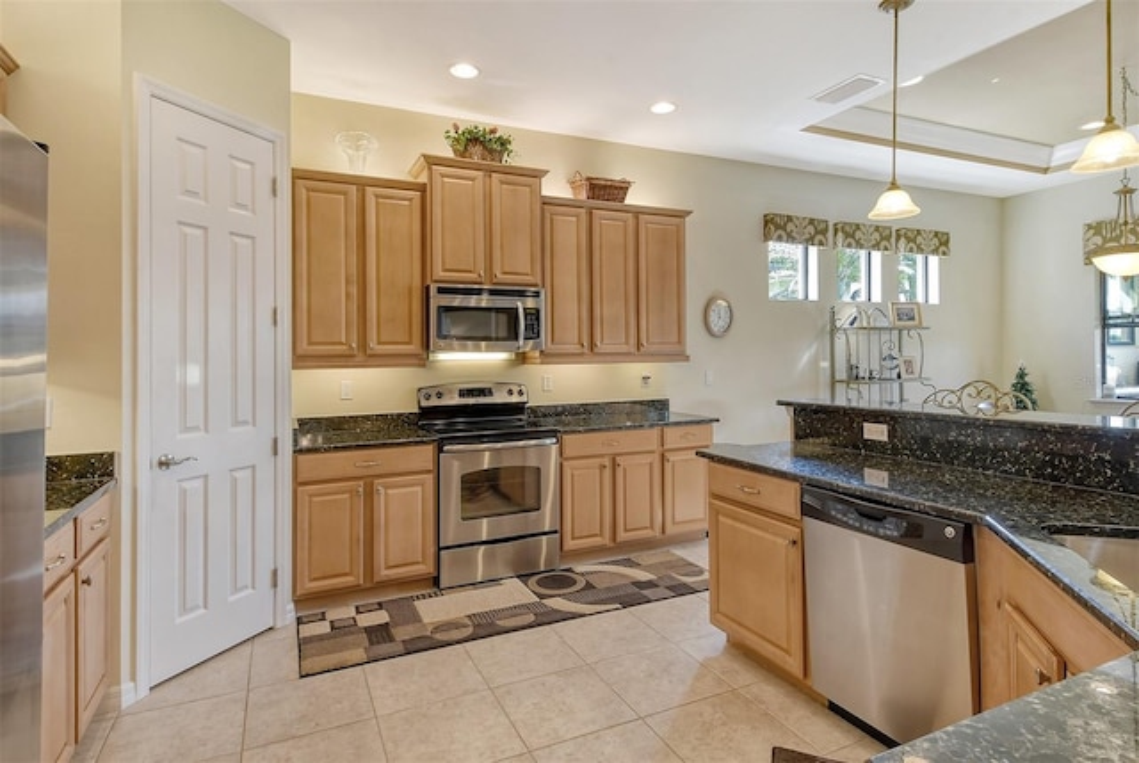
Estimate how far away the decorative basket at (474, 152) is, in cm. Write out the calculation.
Endpoints: (450, 147), (505, 154)
Real span: about 34.9 cm
Span in pixels = sqrt((505 - 450)^2 + (154 - 147)^2) = 55 px
Focal length: about 610 px
Distance = focal length * real span / span in pixels = 610 * 34.9 / 55 = 387.1 cm
